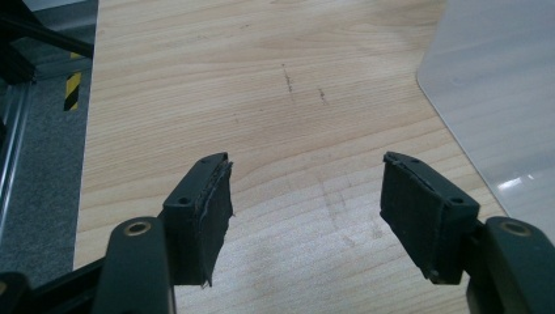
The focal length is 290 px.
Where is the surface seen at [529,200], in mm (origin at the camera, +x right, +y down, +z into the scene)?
(138, 24, 155)

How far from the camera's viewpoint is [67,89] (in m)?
1.050

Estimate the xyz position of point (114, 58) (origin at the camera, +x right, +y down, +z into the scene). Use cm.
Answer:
(-13.8, -8.3, 23.8)

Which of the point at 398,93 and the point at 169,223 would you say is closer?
the point at 169,223

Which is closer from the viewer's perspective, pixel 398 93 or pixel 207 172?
pixel 207 172

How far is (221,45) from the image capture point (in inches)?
9.37

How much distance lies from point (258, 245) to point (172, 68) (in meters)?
0.158

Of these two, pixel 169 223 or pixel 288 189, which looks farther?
pixel 288 189

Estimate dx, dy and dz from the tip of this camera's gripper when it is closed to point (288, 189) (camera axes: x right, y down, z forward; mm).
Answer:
(-3, 12, 60)

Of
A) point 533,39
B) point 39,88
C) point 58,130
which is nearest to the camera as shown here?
point 533,39

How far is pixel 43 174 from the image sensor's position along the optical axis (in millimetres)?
886

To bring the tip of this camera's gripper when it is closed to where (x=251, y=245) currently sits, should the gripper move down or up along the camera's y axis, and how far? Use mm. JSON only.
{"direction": "down", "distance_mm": 42}

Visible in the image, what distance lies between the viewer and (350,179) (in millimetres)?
174

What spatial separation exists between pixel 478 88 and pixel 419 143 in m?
0.044

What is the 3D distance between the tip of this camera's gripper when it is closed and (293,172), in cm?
6.5

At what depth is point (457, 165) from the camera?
0.174m

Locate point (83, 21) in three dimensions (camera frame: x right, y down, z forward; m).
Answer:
(-0.857, -0.594, 1.238)

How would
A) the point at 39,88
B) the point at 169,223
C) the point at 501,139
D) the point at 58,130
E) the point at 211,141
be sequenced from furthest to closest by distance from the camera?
the point at 39,88
the point at 58,130
the point at 211,141
the point at 501,139
the point at 169,223

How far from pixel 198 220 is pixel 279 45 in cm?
19.8

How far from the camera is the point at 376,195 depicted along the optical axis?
16.8cm

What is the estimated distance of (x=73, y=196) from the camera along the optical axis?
843 millimetres

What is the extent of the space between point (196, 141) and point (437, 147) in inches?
6.22

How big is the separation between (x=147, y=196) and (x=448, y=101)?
200 millimetres

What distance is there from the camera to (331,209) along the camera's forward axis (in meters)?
0.166

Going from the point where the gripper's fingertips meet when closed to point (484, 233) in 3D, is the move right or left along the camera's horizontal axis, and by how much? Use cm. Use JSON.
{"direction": "right", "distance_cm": 3.9}

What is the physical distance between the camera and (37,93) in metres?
1.049
